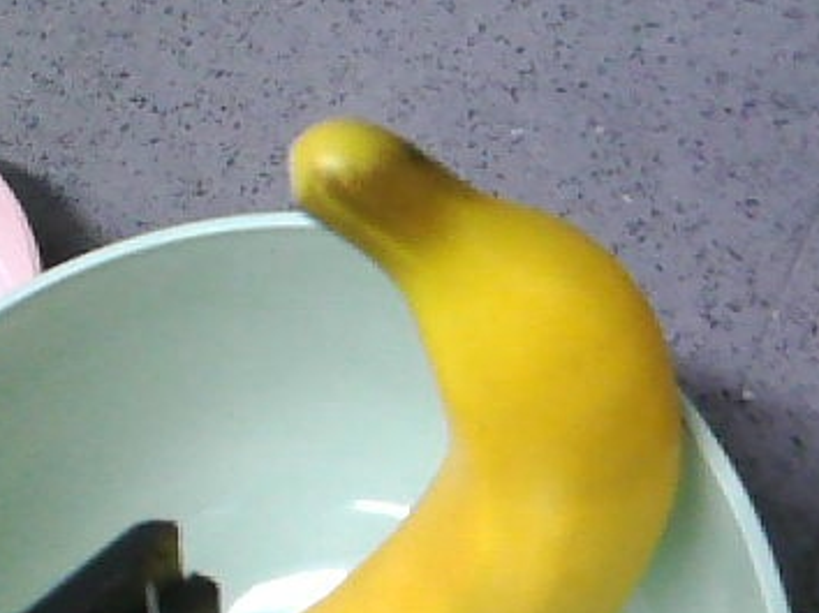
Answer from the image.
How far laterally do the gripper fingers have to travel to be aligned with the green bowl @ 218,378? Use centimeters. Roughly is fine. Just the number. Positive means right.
-7

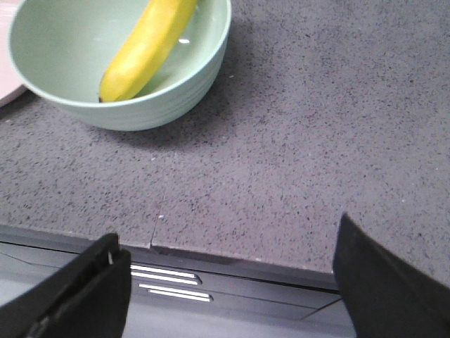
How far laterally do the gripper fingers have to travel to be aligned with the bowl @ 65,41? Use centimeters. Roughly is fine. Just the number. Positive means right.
-17

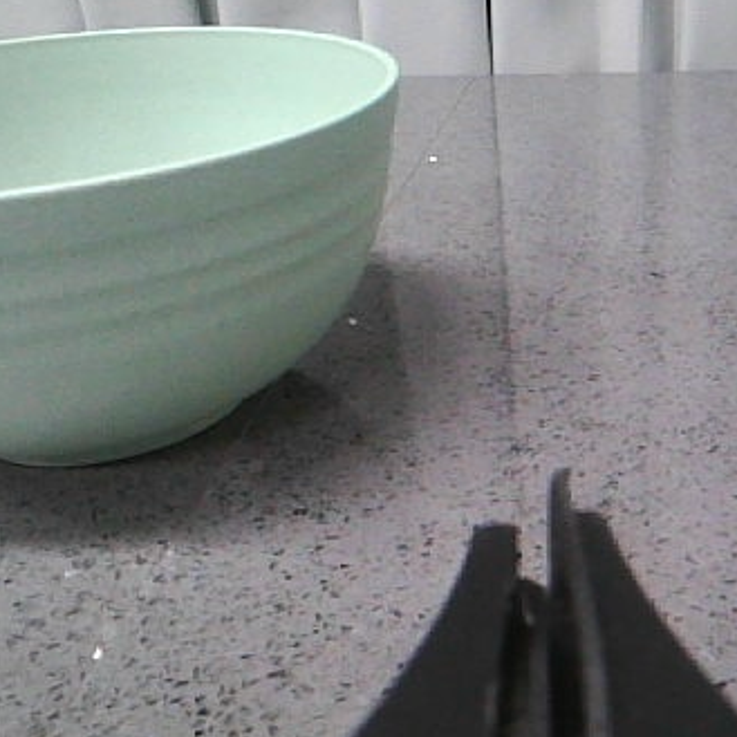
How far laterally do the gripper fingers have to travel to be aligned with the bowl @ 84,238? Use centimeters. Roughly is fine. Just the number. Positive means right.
-10

